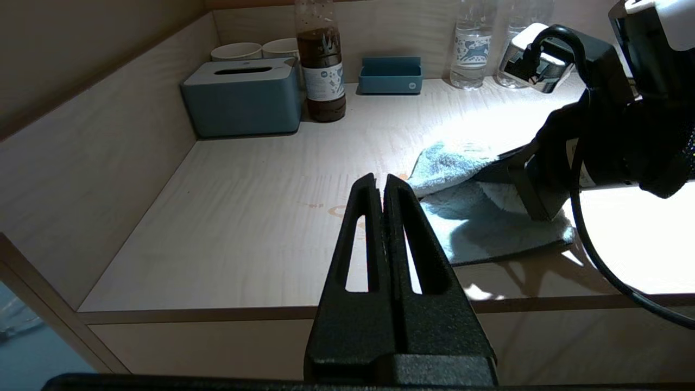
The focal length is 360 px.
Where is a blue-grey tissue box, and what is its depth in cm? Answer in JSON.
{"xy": [242, 101], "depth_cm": 52.1}
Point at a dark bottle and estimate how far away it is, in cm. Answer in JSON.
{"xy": [315, 19], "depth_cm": 49.4}
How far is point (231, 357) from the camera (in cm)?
36.3
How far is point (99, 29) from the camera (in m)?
0.378
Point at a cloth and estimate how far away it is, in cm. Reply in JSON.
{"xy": [484, 232], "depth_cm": 36.9}
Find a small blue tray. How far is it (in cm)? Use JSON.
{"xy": [392, 74], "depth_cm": 67.5}
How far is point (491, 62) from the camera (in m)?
0.682
